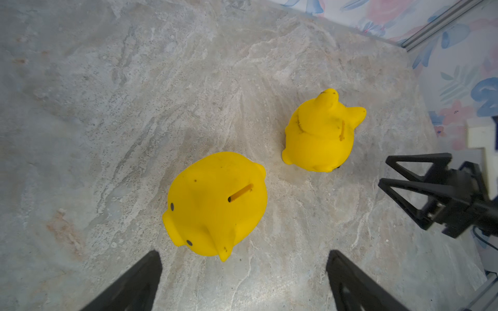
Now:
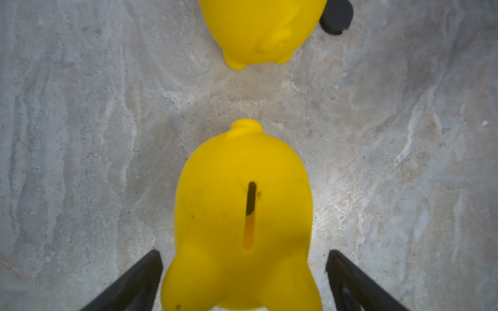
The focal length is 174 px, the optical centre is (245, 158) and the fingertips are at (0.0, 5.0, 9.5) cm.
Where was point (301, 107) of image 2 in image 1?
[312, 198]
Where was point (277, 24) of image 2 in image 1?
[330, 165]
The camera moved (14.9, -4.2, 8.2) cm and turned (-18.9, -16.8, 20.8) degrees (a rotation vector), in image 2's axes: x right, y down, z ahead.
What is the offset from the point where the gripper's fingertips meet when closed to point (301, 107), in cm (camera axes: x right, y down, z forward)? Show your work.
Match in image 1: (312, 198)
Lens distortion: small
Without the rotation = (312, 198) rotated by (18.9, 16.8, -20.8) degrees = (381, 101)
Parallax in x = 381 − 301 = 80 px
Pixels from centre = 381 − 245 = 136 px
Depth = (focal length × move right − pixels from centre × move ahead) / parallax = (174 × 14.9 − 136 × 8.2) / 80 = (2592.6 − 1115.2) / 80 = 1477.4 / 80 = 18.5 cm
Right of the camera ≈ 6.0 cm
Down from the camera ≈ -5.0 cm
From the fingertips = (right, down, depth) − fingertips = (6.0, -5.0, 18.5) − (0.0, 5.0, 9.5) = (6.0, -10.0, 9.0) cm
Between the fingers? no
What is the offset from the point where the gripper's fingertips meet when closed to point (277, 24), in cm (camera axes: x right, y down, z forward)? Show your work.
Match in image 1: (330, 165)
Lens distortion: small
Without the rotation = (330, 165) rotated by (18.9, 16.8, -20.8) degrees = (400, 48)
Parallax in x = 400 − 277 = 123 px
Pixels from centre = 400 − 245 = 155 px
Depth = (focal length × move right − pixels from centre × move ahead) / parallax = (174 × 14.9 − 155 × 8.2) / 123 = (2592.6 − 1271) / 123 = 1321.6 / 123 = 10.7 cm
Right of the camera ≈ 2.0 cm
Down from the camera ≈ -7.7 cm
From the fingertips = (right, down, depth) − fingertips = (2.0, -7.7, 10.7) − (0.0, 5.0, 9.5) = (2.0, -12.7, 1.2) cm
Between the fingers? no
